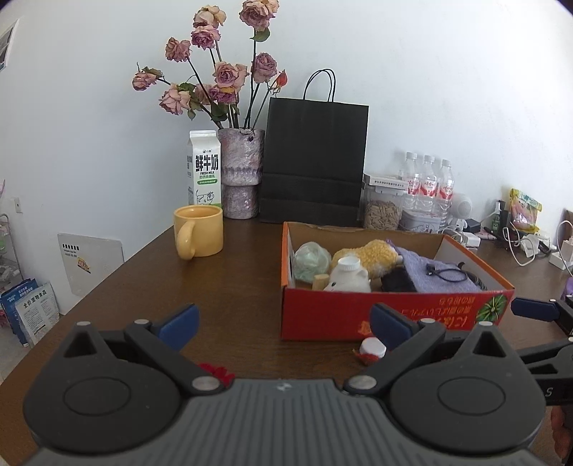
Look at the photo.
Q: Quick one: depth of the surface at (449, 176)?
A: About 27.2in
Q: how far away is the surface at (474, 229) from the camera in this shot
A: About 28.1in
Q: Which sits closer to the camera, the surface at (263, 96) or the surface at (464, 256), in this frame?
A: The surface at (464, 256)
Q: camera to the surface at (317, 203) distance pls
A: About 26.6in
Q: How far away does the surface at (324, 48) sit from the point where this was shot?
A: About 24.6in
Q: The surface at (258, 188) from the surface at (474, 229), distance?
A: About 27.4in
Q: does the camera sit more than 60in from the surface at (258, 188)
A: Nope
